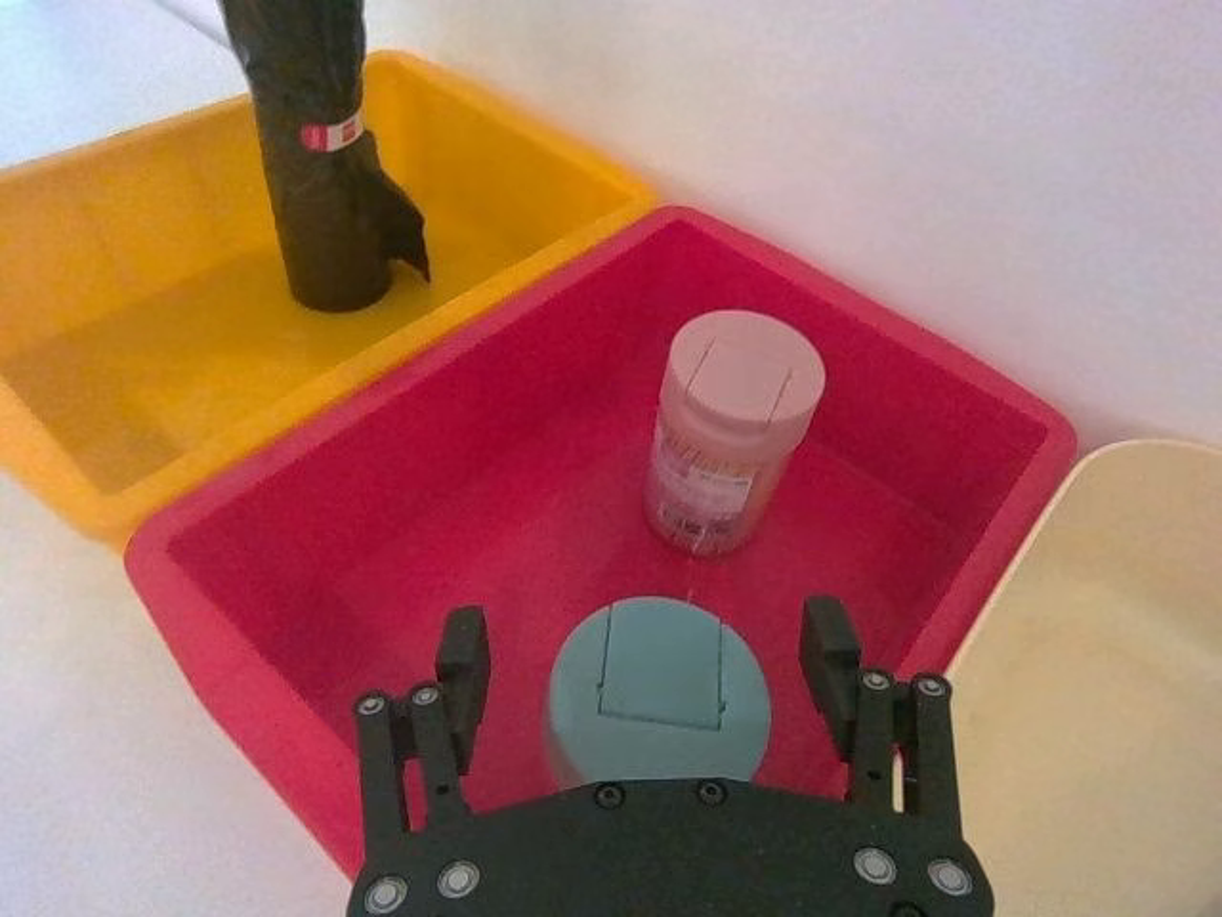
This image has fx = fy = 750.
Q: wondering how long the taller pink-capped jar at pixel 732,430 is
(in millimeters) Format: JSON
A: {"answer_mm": 88}
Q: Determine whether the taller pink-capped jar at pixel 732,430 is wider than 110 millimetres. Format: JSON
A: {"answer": false}
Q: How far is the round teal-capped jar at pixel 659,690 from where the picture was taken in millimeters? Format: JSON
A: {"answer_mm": 164}
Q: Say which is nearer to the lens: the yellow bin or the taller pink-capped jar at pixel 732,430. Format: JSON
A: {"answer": "taller pink-capped jar"}
